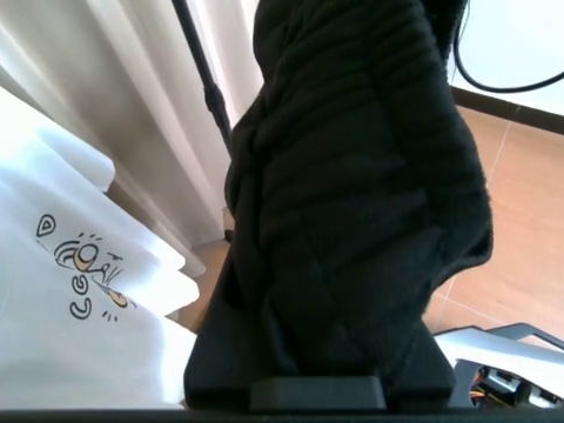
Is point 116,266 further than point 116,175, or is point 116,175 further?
point 116,175

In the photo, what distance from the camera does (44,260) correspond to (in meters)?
0.464

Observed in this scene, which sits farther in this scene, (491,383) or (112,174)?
(491,383)

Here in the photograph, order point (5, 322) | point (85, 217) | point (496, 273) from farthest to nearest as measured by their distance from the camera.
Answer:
point (496, 273), point (85, 217), point (5, 322)

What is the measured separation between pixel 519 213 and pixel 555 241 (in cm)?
13.8

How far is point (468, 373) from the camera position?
0.922 m

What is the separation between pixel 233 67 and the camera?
1.095m

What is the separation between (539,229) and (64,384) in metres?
1.453

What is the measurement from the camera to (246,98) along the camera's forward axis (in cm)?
120.4

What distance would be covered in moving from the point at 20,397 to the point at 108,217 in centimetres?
35.2

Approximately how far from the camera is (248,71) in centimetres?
112.2

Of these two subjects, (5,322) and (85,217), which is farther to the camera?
(85,217)

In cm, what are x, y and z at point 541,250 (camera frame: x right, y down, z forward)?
(86.4, 13.1, 129.7)

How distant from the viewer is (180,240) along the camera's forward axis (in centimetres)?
122.5

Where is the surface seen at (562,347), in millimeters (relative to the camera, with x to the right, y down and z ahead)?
(696, 338, 968)

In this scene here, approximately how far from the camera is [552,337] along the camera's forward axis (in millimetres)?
974

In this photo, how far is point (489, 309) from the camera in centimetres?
122.5

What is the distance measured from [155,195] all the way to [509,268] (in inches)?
45.23

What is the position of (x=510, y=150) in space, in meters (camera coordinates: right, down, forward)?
(0.876, -0.233, 1.488)

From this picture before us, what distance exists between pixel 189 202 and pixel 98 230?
538 mm

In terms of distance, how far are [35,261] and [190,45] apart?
370mm

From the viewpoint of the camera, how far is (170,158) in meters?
0.956

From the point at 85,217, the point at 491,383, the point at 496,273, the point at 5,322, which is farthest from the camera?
the point at 496,273
